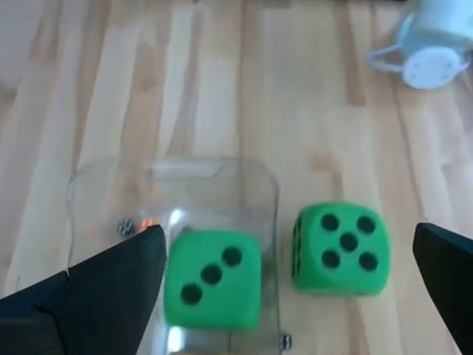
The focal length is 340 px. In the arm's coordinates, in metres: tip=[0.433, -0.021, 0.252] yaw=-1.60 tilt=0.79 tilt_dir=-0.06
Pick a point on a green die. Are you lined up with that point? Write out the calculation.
Green die: pixel (214, 265)
Where the gripper would land if lowered straight down: (265, 314)
Error right in the picture: about -0.046 m
Error up in the picture: about 0.030 m
Picture right, in the arm's axes = (cos(yaw), sin(yaw)) = (cos(-1.60), sin(-1.60)) = (-0.029, -1.000)
Picture up, in the arm's axes = (-sin(yaw), cos(yaw)) = (1.000, -0.029)
Move = error right * picture right + error up * picture up = -0.046 * (-0.029, -1.000) + 0.030 * (1.000, -0.029) = (0.031, 0.045) m
Goal = tip + move = (0.433, -0.021) + (0.031, 0.045) = (0.464, 0.024) m
Length of the move = sqrt(0.031^2 + 0.045^2) = 0.055 m
Lined up (within 0.02 m)? 0.055 >= 0.02, so no
